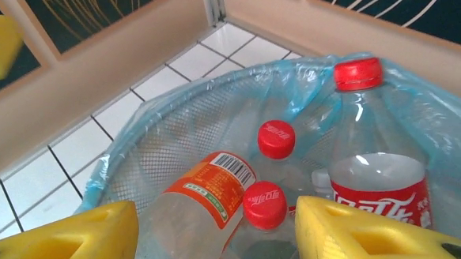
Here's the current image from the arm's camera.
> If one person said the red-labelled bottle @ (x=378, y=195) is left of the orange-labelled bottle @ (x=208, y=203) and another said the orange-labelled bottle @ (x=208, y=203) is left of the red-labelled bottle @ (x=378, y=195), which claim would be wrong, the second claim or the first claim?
The first claim.
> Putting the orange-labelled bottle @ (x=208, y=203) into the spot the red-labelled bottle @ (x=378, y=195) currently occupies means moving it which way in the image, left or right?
Right.
